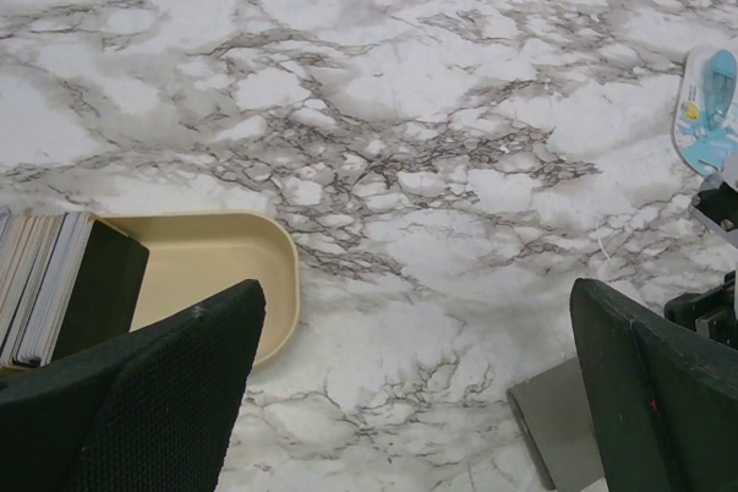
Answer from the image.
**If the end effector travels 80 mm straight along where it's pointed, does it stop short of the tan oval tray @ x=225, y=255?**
Yep.

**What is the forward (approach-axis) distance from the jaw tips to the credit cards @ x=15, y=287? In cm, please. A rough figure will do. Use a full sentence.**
Measured along the approach axis, the fingertips are short of the credit cards @ x=15, y=287 by 8 cm.

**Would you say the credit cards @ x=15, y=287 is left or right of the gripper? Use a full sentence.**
The credit cards @ x=15, y=287 is positioned to the gripper's left.

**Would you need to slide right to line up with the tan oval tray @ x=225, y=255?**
Nope.

